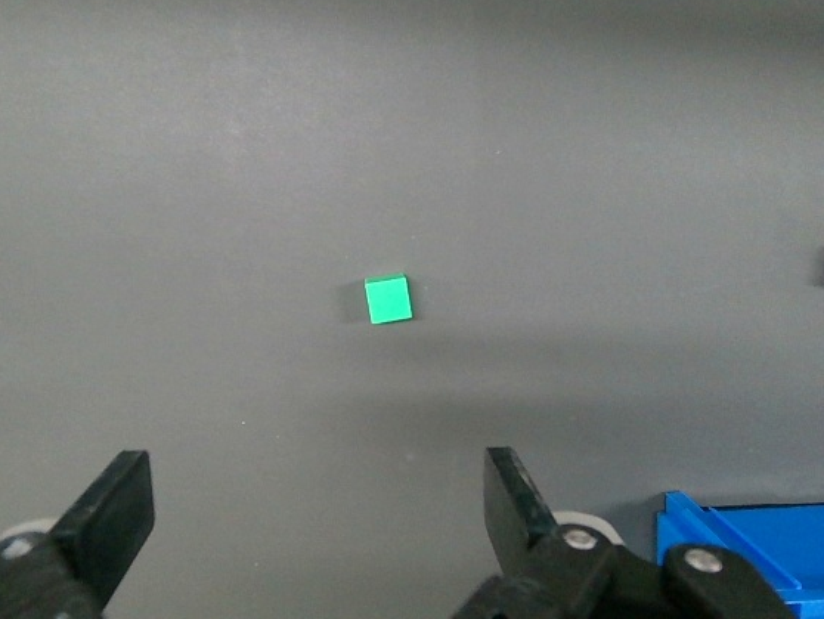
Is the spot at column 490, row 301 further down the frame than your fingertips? no
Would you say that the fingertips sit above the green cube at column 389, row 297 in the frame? no
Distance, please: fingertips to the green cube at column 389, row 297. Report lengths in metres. ~0.336 metres
